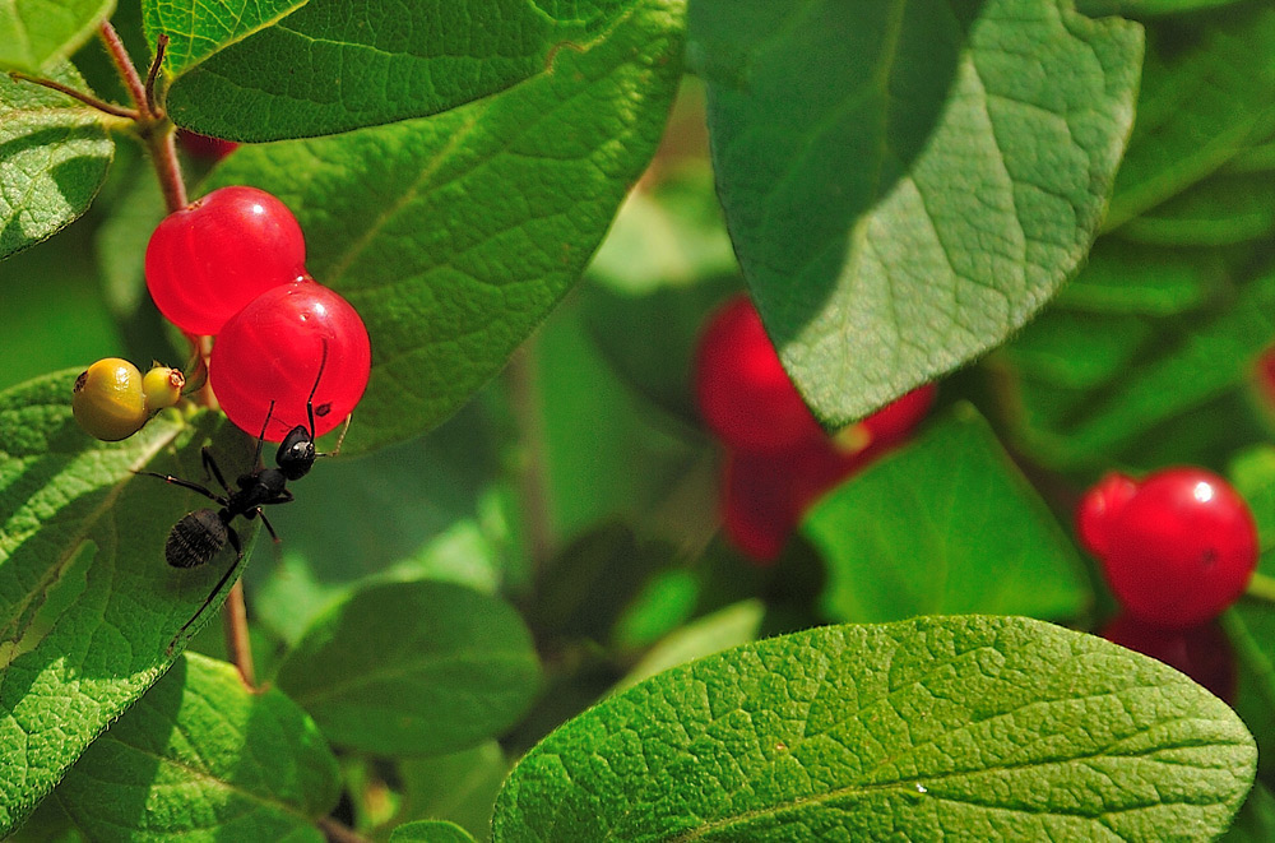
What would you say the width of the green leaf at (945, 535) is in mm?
15 mm
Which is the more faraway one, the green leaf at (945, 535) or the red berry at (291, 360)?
the green leaf
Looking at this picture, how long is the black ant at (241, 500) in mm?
15 mm
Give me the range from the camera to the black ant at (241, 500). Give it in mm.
80 mm
